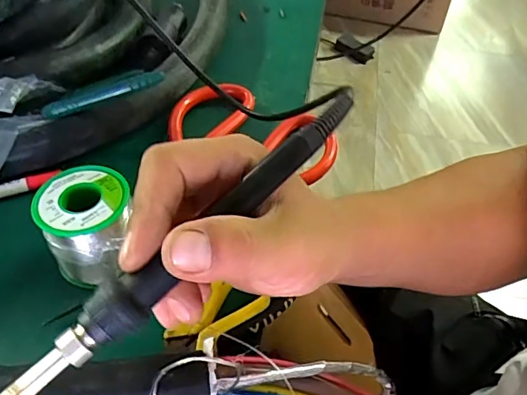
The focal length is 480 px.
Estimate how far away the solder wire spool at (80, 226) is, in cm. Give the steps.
Opposite edges: (86, 164), (86, 288)
True size across the line of sight ~ 7.6 cm
Apparent size = 288 - 164 = 124 px
Distance = focal length * true size / apparent size = 480 * 7.6 / 124 = 29.4 cm
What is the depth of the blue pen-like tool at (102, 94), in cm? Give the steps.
Opposite edges: (41, 113), (161, 72)
True size across the line of sight ~ 9.5 cm
Apparent size = sqrt((161 - 41)**2 + (113 - 72)**2) = 127 px
Distance = focal length * true size / apparent size = 480 * 9.5 / 127 = 35.9 cm
